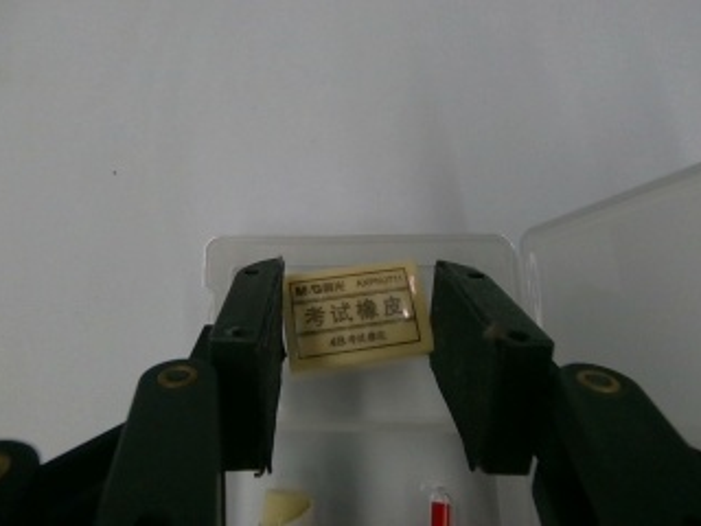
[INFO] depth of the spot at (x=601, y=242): 12.6 cm.
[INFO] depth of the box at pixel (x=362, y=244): 13.2 cm.
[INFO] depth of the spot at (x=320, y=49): 14.9 cm.
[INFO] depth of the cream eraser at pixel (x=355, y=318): 9.1 cm.
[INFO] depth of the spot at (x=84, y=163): 13.5 cm.
